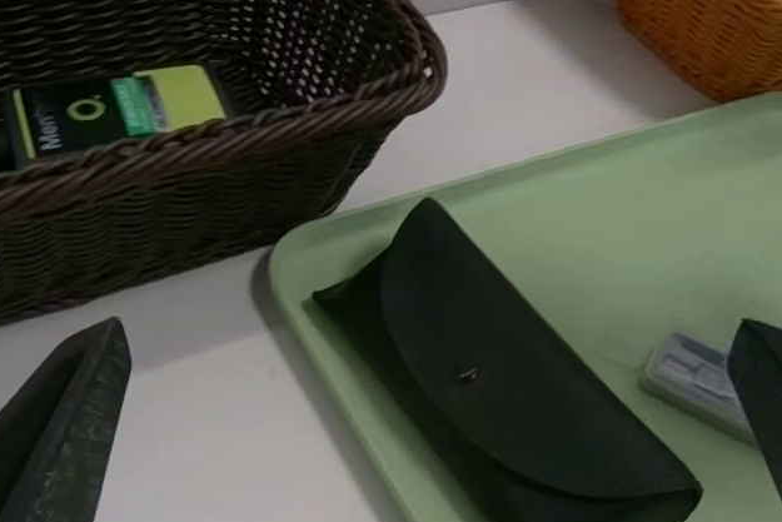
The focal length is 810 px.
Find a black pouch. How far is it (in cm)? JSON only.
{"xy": [583, 491], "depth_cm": 28.7}
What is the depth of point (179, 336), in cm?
35.5
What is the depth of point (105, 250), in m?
0.333
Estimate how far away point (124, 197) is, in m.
0.297
